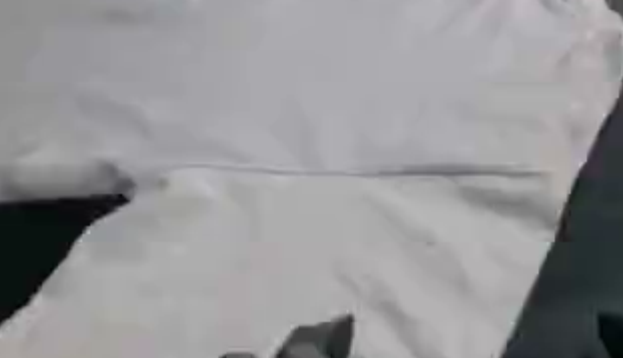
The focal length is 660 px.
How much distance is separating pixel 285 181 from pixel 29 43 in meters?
0.27

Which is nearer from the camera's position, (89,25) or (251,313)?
(251,313)

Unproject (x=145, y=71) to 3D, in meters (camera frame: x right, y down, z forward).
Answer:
(-0.097, -0.066, 0.424)

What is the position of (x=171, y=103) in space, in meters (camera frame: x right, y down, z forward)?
(-0.075, -0.043, 0.388)

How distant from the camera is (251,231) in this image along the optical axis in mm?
288

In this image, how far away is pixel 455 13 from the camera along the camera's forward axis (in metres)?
0.40

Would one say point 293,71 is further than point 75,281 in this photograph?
Yes

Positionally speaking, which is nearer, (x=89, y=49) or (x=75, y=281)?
(x=75, y=281)

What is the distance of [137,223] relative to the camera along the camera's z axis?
0.30 m

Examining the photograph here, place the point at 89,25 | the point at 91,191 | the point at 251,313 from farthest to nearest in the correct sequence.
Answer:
the point at 89,25, the point at 91,191, the point at 251,313

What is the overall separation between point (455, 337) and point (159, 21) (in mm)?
332

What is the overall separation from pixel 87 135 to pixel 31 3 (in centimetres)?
21.3

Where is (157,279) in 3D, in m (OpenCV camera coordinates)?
(-0.059, 0.040, 0.277)

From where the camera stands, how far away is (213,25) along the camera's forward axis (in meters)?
0.45

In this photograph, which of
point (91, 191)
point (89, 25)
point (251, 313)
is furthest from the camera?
point (89, 25)

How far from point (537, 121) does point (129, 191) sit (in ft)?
0.65

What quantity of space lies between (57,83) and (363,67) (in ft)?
0.62

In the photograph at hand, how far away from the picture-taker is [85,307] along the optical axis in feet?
0.89

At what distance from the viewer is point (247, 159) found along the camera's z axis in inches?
13.02

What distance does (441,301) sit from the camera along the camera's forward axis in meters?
0.24

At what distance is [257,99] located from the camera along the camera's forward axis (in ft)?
1.22

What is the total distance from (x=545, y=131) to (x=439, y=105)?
59mm

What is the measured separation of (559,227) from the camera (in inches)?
10.48
